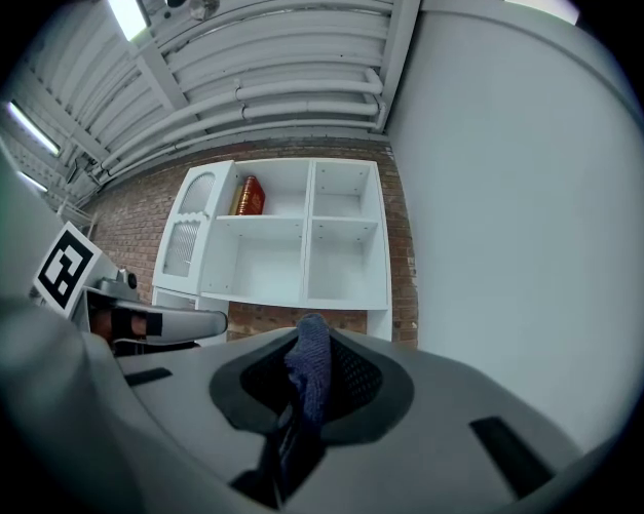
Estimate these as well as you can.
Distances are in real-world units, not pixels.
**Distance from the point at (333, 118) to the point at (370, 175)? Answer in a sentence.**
The Euclidean distance from the point at (370, 175) to the point at (333, 118) measures 85.9 cm.

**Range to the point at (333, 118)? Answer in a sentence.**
Relative to the camera, the point at (333, 118) sits at a depth of 103.1 cm.

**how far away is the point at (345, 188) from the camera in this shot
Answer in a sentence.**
The photo places the point at (345, 188) at a depth of 81.4 cm.

